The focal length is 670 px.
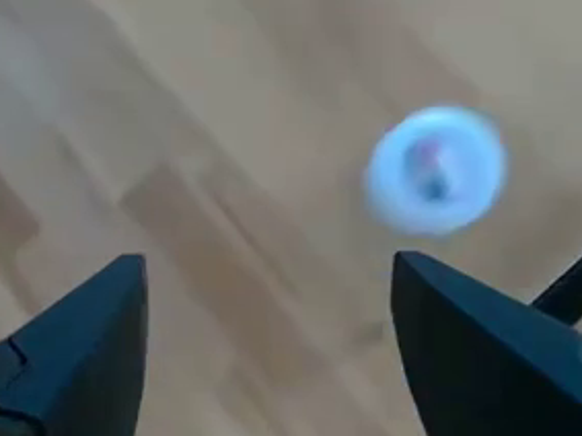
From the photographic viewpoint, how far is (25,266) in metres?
0.393

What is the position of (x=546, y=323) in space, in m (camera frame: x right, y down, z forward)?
(0.030, 0.012, 0.084)

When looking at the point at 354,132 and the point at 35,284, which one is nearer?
the point at 354,132

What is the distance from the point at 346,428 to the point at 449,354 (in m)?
0.314

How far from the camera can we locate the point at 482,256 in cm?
23.8

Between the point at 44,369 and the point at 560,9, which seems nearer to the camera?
the point at 44,369

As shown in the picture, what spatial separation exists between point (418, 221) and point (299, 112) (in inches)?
3.11

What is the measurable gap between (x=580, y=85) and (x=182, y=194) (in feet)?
0.748

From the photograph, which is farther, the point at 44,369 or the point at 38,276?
the point at 38,276

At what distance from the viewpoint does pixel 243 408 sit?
0.390m

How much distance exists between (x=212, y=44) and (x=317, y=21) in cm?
3.9

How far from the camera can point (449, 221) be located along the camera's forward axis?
7.01 inches

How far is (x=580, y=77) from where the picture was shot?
0.237 metres

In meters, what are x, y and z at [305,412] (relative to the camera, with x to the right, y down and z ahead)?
(0.007, 0.109, 0.389)

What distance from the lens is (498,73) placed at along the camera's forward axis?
0.238 metres

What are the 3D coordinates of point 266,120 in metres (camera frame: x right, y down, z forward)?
(-0.009, -0.036, 0.241)

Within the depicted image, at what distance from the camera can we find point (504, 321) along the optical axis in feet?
0.275

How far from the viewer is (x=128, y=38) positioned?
24.3cm

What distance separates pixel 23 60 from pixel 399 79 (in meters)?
0.263

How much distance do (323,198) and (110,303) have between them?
0.161 m

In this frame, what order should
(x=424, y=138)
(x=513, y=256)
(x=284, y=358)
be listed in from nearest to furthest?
(x=424, y=138), (x=513, y=256), (x=284, y=358)

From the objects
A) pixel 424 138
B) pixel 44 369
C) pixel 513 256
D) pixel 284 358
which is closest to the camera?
pixel 44 369

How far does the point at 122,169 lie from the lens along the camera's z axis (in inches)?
15.47
